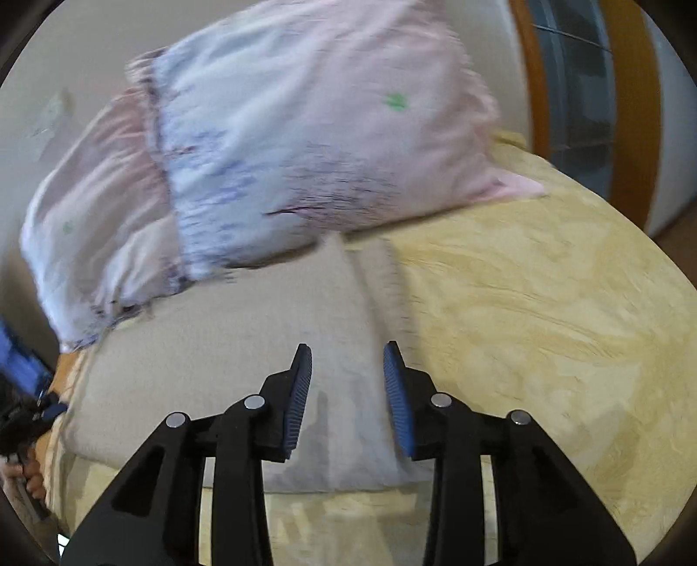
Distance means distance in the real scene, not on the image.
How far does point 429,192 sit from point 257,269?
205mm

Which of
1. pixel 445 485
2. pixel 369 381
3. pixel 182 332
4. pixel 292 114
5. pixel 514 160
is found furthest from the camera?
pixel 514 160

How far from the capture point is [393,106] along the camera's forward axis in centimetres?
21.7

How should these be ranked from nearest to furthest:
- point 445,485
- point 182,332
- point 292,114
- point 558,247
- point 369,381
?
point 445,485 → point 369,381 → point 558,247 → point 292,114 → point 182,332

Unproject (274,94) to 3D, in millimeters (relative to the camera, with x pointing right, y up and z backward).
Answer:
(-74, 191, -215)

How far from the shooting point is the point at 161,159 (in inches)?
10.90

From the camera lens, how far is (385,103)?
216mm

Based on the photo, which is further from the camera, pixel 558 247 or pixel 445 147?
pixel 445 147

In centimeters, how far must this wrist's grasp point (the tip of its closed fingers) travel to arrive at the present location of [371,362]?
3.6

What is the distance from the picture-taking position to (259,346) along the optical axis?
0.687 ft

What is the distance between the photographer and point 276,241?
0.28 metres

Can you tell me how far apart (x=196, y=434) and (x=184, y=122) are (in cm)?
34.2

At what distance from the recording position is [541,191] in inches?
9.86

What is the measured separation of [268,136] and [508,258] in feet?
0.82

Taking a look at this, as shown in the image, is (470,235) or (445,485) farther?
(470,235)

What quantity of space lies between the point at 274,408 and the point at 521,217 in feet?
0.92

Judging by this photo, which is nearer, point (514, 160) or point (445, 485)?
point (445, 485)

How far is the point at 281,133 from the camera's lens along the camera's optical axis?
9.01 inches

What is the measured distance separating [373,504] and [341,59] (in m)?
0.35

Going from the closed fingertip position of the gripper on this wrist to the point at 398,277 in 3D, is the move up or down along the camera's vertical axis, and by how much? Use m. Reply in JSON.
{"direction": "up", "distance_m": 0.041}

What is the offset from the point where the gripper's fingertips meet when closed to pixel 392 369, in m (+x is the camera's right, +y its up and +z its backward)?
(0.017, 0.002, 0.027)

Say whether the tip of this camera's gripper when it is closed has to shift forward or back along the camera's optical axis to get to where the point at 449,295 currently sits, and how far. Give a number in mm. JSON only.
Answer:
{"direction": "forward", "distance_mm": 68}

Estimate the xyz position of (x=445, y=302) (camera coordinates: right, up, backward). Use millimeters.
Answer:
(74, -14, -194)

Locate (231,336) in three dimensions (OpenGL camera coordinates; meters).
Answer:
(-0.109, -0.050, -0.231)

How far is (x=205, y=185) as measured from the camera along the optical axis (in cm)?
26.0

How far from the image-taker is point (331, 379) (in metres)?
0.16

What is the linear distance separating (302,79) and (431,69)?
0.446ft
